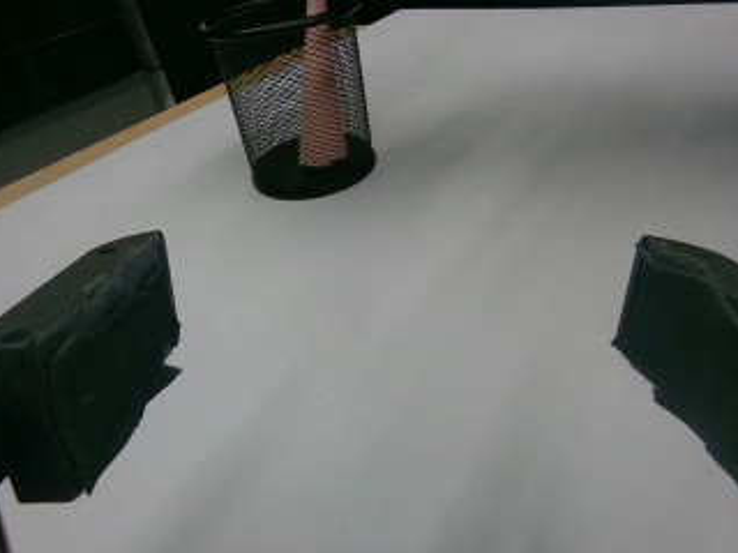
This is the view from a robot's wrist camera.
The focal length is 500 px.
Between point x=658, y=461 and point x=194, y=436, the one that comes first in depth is point x=658, y=461.
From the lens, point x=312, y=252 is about 26 cm away.
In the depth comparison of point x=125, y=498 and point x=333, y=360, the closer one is point x=125, y=498.
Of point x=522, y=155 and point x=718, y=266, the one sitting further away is point x=522, y=155.
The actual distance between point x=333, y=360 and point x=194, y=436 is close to 6 cm.
